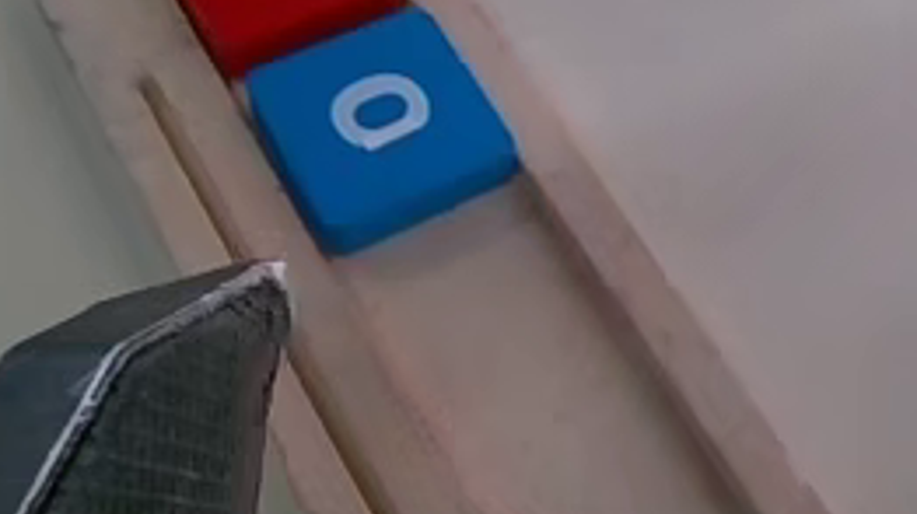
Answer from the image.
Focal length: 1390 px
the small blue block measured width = 3.3 centimeters
